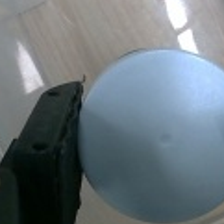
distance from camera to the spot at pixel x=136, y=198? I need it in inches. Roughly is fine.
3in

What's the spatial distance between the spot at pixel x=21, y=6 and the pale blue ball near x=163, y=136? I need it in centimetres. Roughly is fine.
14cm

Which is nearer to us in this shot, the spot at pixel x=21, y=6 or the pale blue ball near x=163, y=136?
the pale blue ball near x=163, y=136

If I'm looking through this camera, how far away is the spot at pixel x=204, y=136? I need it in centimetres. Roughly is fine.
8cm

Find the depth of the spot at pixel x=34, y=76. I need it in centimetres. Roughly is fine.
20cm

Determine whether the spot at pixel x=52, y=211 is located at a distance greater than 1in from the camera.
yes

